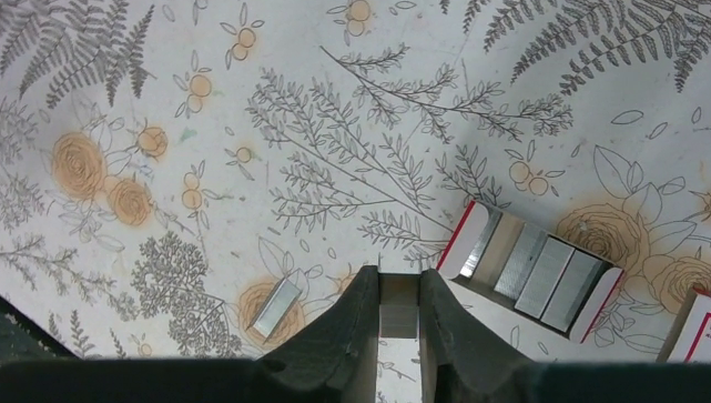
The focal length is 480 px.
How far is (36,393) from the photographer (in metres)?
0.03

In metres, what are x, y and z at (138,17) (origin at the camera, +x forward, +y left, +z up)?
(0.270, 0.115, 0.098)

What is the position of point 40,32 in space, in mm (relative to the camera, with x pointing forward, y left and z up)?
(295, 179, 96)

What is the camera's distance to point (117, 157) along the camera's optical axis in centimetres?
28.8

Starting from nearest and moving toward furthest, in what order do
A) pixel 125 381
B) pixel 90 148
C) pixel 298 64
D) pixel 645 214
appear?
pixel 125 381 → pixel 645 214 → pixel 298 64 → pixel 90 148

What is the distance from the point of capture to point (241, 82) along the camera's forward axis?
25.3 cm

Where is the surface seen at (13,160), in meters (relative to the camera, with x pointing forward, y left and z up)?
(0.316, 0.209, 0.025)

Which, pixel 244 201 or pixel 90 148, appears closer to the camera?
pixel 244 201

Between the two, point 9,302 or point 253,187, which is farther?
point 9,302

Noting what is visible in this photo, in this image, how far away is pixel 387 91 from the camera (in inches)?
8.92

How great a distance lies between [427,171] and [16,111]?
25.5 cm

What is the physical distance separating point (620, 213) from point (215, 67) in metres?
0.21

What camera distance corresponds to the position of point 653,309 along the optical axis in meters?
0.20

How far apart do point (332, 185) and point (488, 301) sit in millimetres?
95

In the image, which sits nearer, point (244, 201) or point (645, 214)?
point (645, 214)

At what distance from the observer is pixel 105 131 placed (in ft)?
0.94

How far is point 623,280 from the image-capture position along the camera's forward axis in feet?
0.65

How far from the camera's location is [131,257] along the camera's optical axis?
0.964ft

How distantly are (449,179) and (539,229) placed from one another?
47 millimetres

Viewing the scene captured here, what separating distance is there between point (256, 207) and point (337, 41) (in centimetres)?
9.4

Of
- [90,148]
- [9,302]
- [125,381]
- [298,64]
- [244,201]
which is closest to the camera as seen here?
[125,381]

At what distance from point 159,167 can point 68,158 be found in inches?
2.56

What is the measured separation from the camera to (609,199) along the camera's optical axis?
0.648ft
